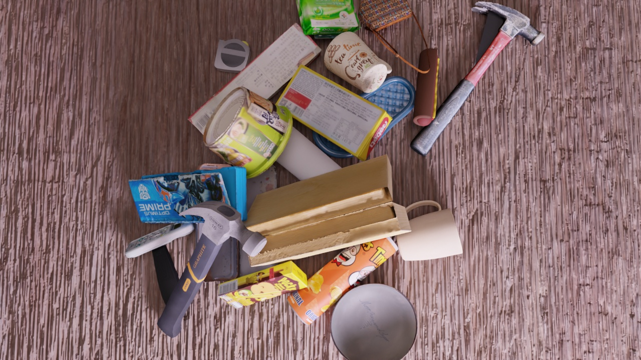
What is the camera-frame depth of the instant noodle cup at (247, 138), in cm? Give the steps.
Edge pixels: (217, 107), (281, 154)
Real size across the view ~ 13.6 cm
Size in the image = sqrt((281 - 217)**2 + (154 - 107)**2) = 79 px
Focal length ~ 460 px
Depth = focal length * real size / size in the image = 460 * 13.6 / 79 = 79.2 cm
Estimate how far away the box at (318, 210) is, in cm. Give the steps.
Edge pixels: (249, 258), (405, 211)
Real size across the view ~ 26.7 cm
Size in the image = sqrt((405 - 249)**2 + (258 - 211)**2) = 163 px
Depth = focal length * real size / size in the image = 460 * 26.7 / 163 = 75.3 cm
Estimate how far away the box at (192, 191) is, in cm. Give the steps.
Edge pixels: (132, 197), (246, 190)
Real size across the view ~ 19.6 cm
Size in the image = sqrt((246 - 132)**2 + (197 - 190)**2) = 114 px
Depth = focal length * real size / size in the image = 460 * 19.6 / 114 = 79.1 cm
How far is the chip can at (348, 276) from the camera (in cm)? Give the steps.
Edge pixels: (296, 314), (389, 237)
Real size across the view ~ 21.7 cm
Size in the image = sqrt((389 - 296)**2 + (314 - 237)**2) = 121 px
Depth = focal length * real size / size in the image = 460 * 21.7 / 121 = 82.5 cm
